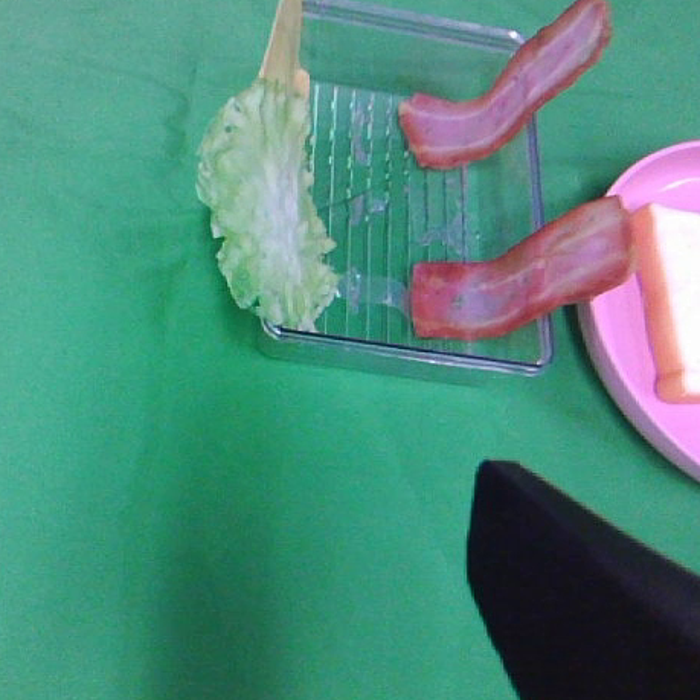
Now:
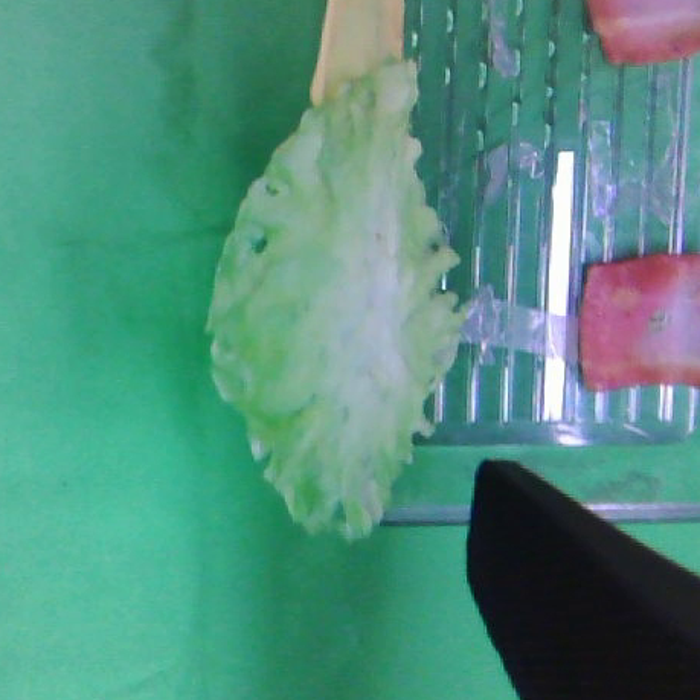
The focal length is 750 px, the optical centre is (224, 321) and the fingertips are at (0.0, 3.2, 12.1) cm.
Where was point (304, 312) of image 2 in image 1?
[245, 182]
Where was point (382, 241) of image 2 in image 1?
[289, 181]
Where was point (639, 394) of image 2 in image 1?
[450, 344]
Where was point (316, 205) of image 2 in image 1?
[257, 131]
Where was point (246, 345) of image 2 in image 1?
[215, 173]
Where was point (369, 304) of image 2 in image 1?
[281, 206]
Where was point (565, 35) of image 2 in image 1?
[394, 152]
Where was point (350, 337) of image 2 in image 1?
[269, 214]
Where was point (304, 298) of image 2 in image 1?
[246, 174]
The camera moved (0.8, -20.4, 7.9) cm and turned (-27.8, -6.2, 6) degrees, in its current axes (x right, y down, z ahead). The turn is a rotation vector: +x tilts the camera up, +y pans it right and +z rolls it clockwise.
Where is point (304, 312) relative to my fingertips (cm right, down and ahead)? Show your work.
Match in image 1: (245, 182)
Lens distortion: small
With the camera's turn undone = (245, 182) rotated by (27.8, 6.2, -6) degrees = (303, -282)
Shift in y = -282 - 312 = -594 px
Pixels from centre = -282 - 321 = -603 px
Depth = (focal length * move down - pixels from centre * move ahead) / shift = (750 * (-20.4) - (-603) * 7.9) / (-594) = (-15300 - (-4763.7)) / (-594) = -10536.3 / (-594) = 17.7 cm
Right of the camera = (x - centre x) * depth / focal length = (304 - 224) * 17.7 / 750 = 1.9 cm
Down from the camera = (y - centre y) * depth / focal length = (312 - 321) * 17.7 / 750 = -0.2 cm
From the fingertips = (right, down, depth) - fingertips = (1.9, -0.2, 17.7) - (0.0, 3.2, 12.1) = (1.9, -3.4, 5.6) cm
Between the fingers? no
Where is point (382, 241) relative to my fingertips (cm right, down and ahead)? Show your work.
Match in image 1: (289, 181)
Lens distortion: small
With the camera's turn undone = (289, 181) rotated by (27.8, 6.2, -6) degrees = (359, -293)
Shift in y = -293 - 241 = -534 px
Pixels from centre = -293 - 321 = -614 px
Depth = (focal length * move down - pixels from centre * move ahead) / shift = (750 * (-20.4) - (-614) * 7.9) / (-534) = (-15300 - (-4850.6)) / (-534) = -10449.4 / (-534) = 19.6 cm
Right of the camera = (x - centre x) * depth / focal length = (382 - 224) * 19.6 / 750 = 4.1 cm
Down from the camera = (y - centre y) * depth / focal length = (241 - 321) * 19.6 / 750 = -2.1 cm
From the fingertips = (right, down, depth) - fingertips = (4.1, -2.1, 19.6) - (0.0, 3.2, 12.1) = (4.1, -5.3, 7.5) cm
Between the fingers? no
